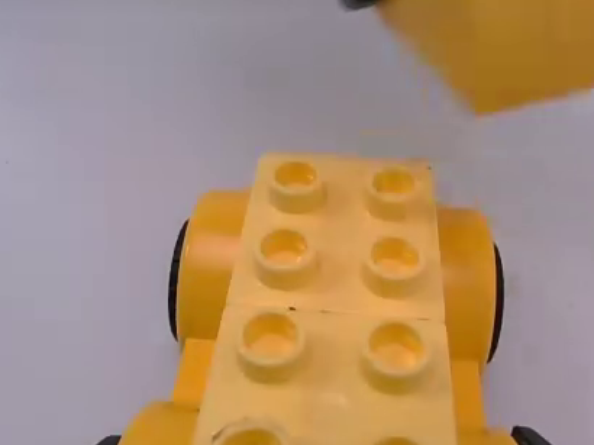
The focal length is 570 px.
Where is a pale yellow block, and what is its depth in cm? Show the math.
Location: (346, 222)
Opposite edges: (244, 228), (436, 241)
Apparent size = √((436 - 244)² + (241 - 228)²) = 192 px
True size ≈ 3.2 cm
Distance = focal length × true size / apparent size = 570 × 3.2 / 192 = 9.5 cm
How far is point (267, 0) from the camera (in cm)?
24.1
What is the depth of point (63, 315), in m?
0.128
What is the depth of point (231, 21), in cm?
22.7
